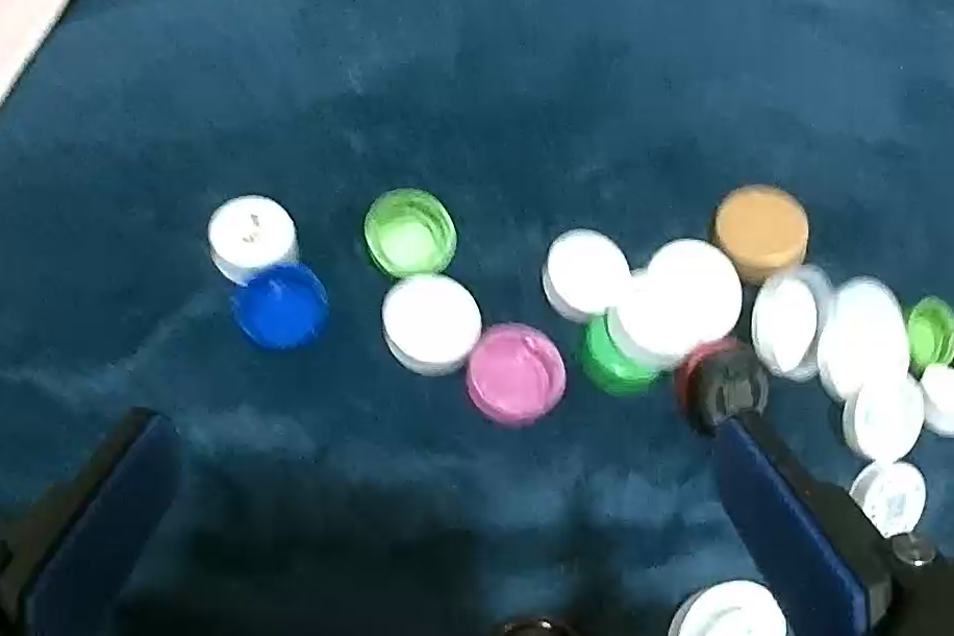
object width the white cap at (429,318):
3.1 centimeters.
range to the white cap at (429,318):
20.1 centimeters.
